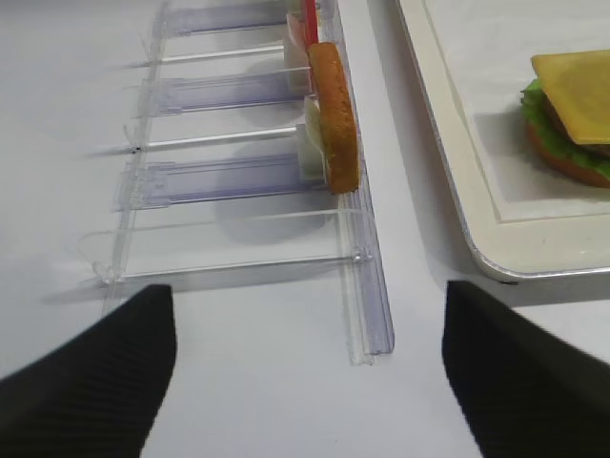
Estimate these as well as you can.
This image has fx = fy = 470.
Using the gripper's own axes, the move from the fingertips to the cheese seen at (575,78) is 0.184 metres right, 0.035 metres up and 0.226 metres forward.
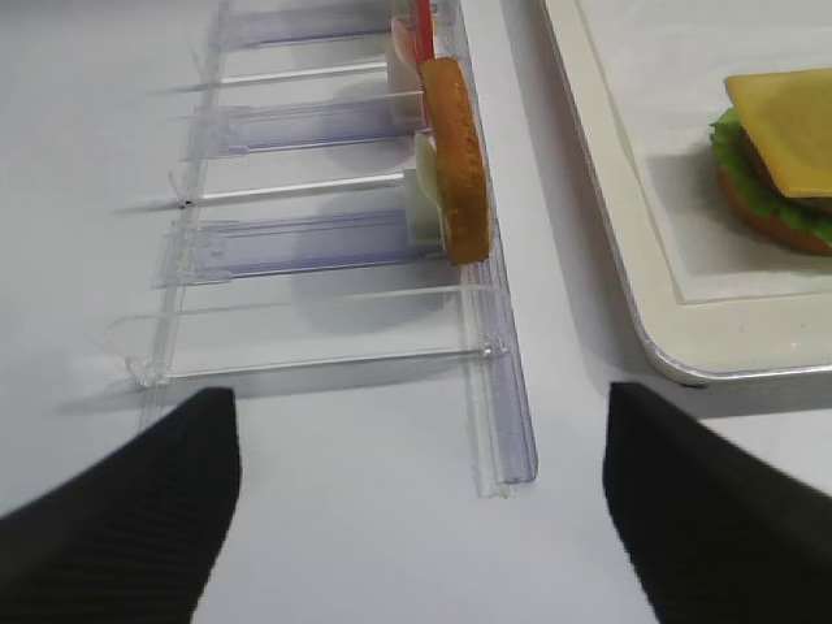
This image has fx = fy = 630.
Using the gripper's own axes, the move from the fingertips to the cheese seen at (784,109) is 0.184 metres right, 0.033 metres up and 0.225 metres forward.
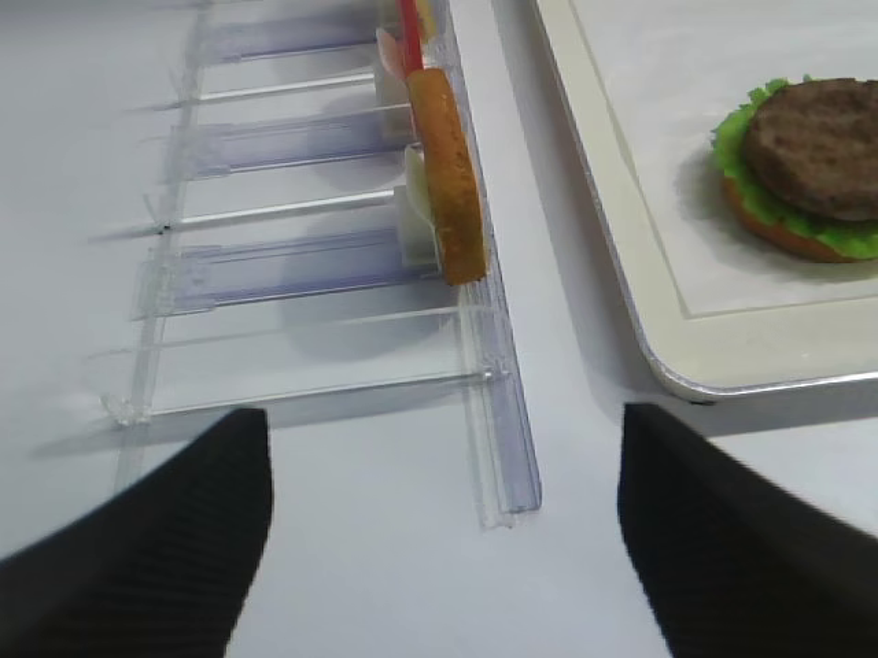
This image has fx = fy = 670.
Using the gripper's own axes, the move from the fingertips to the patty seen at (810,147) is 0.175 metres right, 0.020 metres up and 0.218 metres forward.
